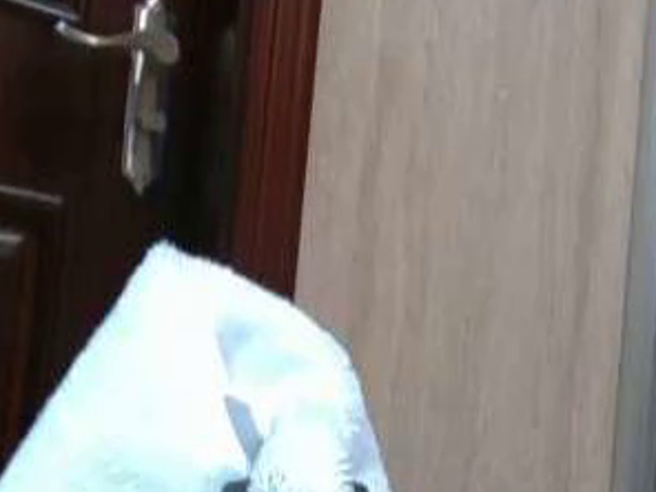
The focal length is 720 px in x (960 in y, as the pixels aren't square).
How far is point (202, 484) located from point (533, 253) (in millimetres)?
708

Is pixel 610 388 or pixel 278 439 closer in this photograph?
pixel 278 439

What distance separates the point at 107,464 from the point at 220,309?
51 mm

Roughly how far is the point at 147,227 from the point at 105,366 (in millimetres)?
499

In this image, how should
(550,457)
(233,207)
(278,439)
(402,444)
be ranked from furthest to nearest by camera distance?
(550,457) > (402,444) > (233,207) > (278,439)

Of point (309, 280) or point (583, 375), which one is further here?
point (583, 375)

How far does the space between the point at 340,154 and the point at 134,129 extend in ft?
0.664

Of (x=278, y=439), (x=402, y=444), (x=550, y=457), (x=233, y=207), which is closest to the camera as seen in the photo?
(x=278, y=439)

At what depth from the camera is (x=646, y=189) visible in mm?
947

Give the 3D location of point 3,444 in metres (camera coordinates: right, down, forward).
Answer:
(-0.300, 0.137, 0.639)

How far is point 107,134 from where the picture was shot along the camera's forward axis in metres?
0.690

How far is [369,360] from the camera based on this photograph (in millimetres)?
735

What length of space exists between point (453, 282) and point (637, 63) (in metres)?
0.363

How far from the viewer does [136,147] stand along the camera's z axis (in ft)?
2.290

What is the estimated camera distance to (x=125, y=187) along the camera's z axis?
0.699 metres

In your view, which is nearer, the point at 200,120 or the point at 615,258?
the point at 200,120

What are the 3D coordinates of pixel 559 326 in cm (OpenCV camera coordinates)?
(26.7, 7.1, 88.1)

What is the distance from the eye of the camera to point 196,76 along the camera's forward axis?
72.3cm

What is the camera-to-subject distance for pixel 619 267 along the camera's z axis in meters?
0.937

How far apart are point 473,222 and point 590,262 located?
0.623ft

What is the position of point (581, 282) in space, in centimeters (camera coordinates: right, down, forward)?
(29.9, 3.3, 90.0)

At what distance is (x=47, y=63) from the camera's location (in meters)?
0.661

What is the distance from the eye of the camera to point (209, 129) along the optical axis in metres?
0.701
